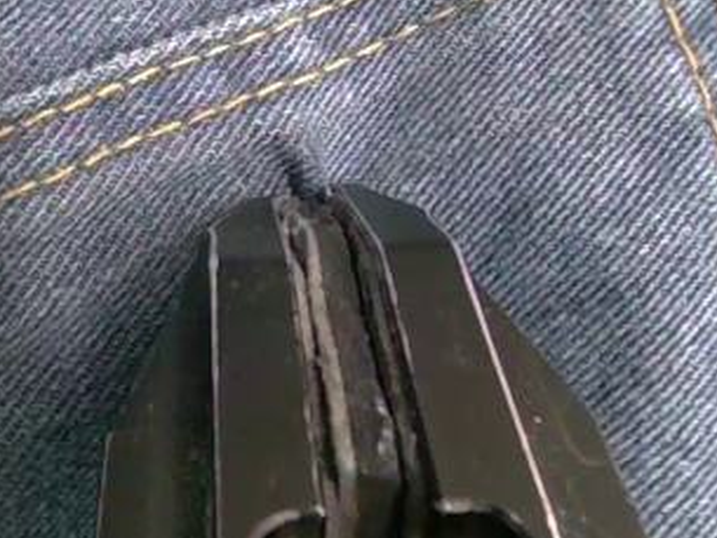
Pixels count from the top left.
Tell me: the point at <407, 285> or the point at <516, 219>, which is nearer the camera? Tell me briefly.
=> the point at <407, 285>
Tell me: the point at <161, 116> or the point at <219, 325>, which is nearer the camera? Tell me briefly.
=> the point at <219, 325>
Camera-to-point at <99, 287> range? A rough figure will do. Tell me briefly.
=> Maybe 87 mm.
What is the depth value of the point at <313, 12>? A rough figure will do. Tell me briefly.
=> Approximately 94 mm.
For the log: distance between the point at <45, 41> and the point at <313, 12>? A rough figure will do. Tell me briefly.
=> 28 mm or so.
the depth at the point at <45, 41>? A rough figure will do. Answer in a sentence.
=> That's 85 mm.
Estimate the real-world distance between the point at <407, 285> and the point at <99, 287>. A rough figure will do. Tell me briefly.
=> approx 32 mm
So how far is the point at <219, 325> from the point at <516, 219>? A rough figure will do. Answer in a sentence.
=> It's about 42 mm.
